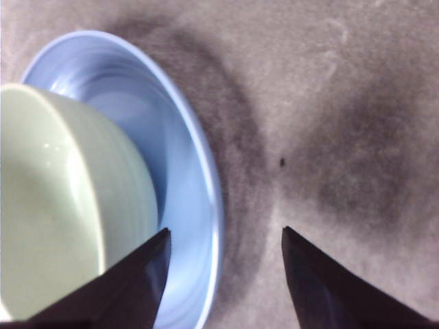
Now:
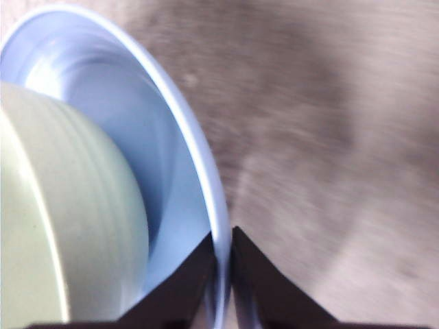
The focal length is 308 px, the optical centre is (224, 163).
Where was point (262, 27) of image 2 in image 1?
out of view
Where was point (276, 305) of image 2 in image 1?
on the gripper
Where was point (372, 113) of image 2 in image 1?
[191, 21]
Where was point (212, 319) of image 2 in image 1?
on the gripper
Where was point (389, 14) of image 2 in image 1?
out of view
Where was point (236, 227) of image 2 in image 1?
on the gripper
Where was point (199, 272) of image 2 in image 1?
on the gripper
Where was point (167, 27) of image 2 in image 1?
out of view
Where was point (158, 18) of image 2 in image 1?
out of view
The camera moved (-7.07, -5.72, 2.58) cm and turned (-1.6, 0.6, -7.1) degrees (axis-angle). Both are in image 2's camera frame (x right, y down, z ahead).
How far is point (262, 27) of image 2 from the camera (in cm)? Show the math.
Match in image 1: out of view, so can't triangulate
Depth by eye ≈ 15.4 cm
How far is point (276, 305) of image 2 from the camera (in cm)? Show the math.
Match in image 1: it moves with the camera, so can't triangulate
Depth by eye ≈ 7.1 cm
